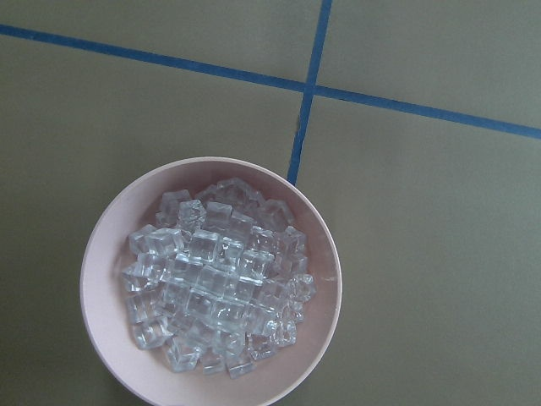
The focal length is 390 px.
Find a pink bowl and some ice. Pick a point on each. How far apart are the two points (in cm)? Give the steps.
Pink bowl: pixel (141, 371), depth: about 32.5 cm
Ice: pixel (150, 333), depth: about 34.8 cm
Difference in the image plane: about 2.4 cm
Depth difference = 34.8 - 32.5 = 2.3 cm
Total distance = sqrt(difference in the image plane^2 + depth difference^2) = sqrt(2.4^2 + 2.3^2) = 3.3 cm
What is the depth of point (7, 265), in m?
0.40
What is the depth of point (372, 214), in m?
0.40
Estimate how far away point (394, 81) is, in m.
0.40
